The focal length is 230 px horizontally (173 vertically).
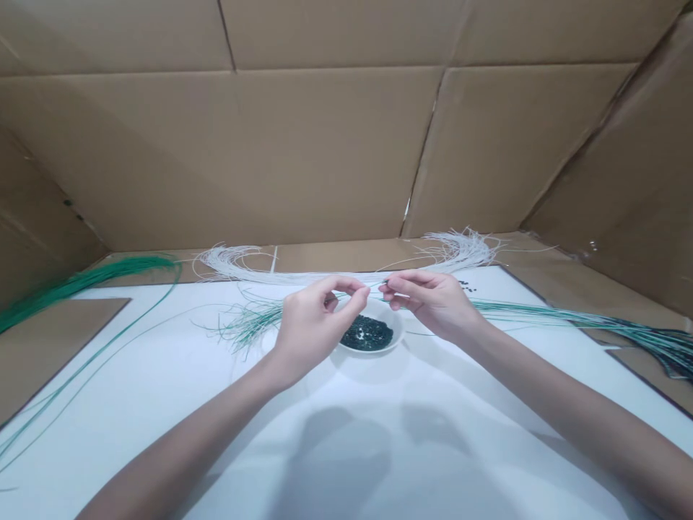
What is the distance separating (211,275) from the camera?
1.555ft

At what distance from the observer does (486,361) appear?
0.23 metres

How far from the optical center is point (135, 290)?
42.7 cm

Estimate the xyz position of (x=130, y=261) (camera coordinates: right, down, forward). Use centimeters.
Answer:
(-52.7, 0.5, 50.4)

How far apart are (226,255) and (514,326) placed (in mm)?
599

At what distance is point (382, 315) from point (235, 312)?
25.2cm

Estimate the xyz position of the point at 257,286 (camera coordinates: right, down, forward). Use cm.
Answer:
(-18.5, 7.3, 45.1)

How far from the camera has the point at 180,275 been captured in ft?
1.54

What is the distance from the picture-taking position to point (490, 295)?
0.46 meters

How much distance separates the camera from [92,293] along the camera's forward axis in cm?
41.1

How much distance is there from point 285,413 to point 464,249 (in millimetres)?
544

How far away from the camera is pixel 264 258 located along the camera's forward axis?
0.55 meters

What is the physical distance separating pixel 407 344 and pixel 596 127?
67.3 centimetres

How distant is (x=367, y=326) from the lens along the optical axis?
14.65 inches

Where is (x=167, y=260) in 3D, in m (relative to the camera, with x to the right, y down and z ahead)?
(-0.438, 0.001, 0.515)

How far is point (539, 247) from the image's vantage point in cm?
62.3
